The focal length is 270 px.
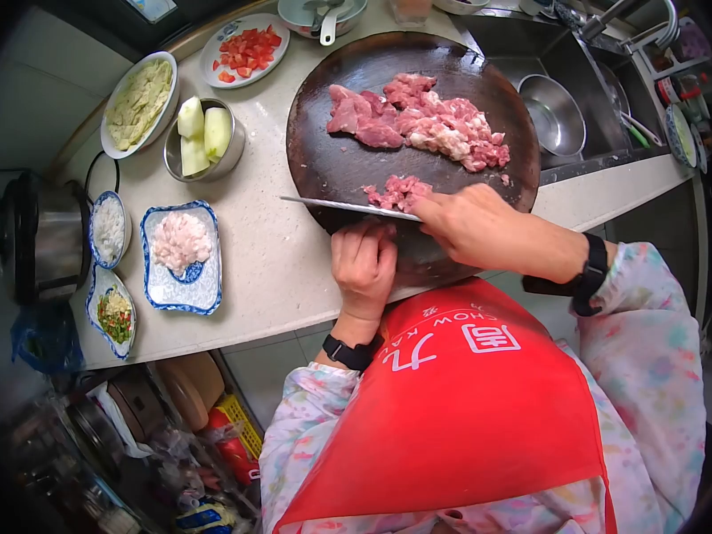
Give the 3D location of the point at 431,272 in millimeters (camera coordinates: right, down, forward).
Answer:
(101, 8, 359)

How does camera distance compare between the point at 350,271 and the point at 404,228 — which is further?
the point at 404,228

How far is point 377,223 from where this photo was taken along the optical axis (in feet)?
1.085

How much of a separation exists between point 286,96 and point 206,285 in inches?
13.40

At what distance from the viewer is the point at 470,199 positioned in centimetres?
22.1

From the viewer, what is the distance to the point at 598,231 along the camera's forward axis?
1246 millimetres

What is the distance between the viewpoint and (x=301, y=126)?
1.115 ft

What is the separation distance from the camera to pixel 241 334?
1.391ft

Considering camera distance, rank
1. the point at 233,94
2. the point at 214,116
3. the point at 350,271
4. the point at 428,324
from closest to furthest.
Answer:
the point at 428,324 → the point at 350,271 → the point at 214,116 → the point at 233,94

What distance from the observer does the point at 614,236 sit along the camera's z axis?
112.0 centimetres

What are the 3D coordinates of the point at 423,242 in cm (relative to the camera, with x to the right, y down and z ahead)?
(8.7, -3.1, 34.5)

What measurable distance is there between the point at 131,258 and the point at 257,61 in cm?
45.2

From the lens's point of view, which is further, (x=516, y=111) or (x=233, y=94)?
(x=233, y=94)

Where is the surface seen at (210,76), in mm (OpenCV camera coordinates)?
(-267, -339, 349)

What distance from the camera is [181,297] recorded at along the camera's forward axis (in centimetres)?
41.1

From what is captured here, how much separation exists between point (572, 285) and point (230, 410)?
154.1 cm

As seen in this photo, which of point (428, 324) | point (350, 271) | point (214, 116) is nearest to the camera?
point (428, 324)

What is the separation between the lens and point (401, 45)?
0.321m

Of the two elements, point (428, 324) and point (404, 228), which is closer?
point (428, 324)

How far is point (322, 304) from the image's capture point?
1.360 ft

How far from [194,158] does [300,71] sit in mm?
227

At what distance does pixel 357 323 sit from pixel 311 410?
127 millimetres

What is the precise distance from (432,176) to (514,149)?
5.87 inches
